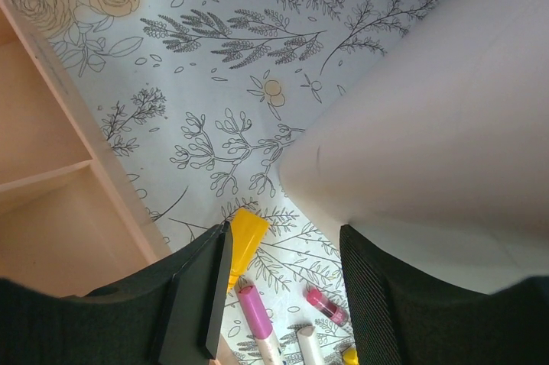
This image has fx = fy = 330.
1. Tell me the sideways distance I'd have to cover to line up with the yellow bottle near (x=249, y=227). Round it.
Left 2cm.
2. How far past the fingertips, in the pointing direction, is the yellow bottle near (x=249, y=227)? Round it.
2cm.
